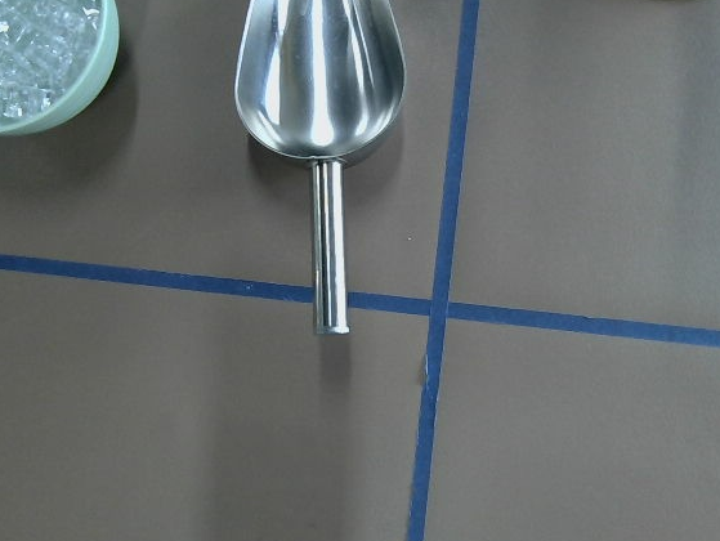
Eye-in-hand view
Depth reading at pixel (x=536, y=332)?
A: 14 inches
B: 7 inches
Answer: A
Is pixel (x=71, y=513) out past 31 inches from the camera?
A: Yes
B: No
Answer: B
How far would I have to move to get from pixel (x=536, y=332) to pixel (x=160, y=241) in a straight line?
A: 25 inches
B: 9 inches
C: 42 inches
D: 16 inches
Answer: B
Along the viewing direction, how far away is pixel (x=238, y=250)?
A: 5 inches
B: 15 inches
C: 8 inches
Answer: B
Can you tell how far pixel (x=160, y=241) is from the camera?
A: 15 inches
B: 27 inches
Answer: A
Pixel (x=348, y=353) — depth?
A: 26 inches
B: 14 inches
C: 8 inches
D: 48 inches
Answer: B
Estimate how far from the lens pixel (x=502, y=160) is.
A: 7 inches
B: 20 inches
C: 14 inches
D: 10 inches
Answer: C
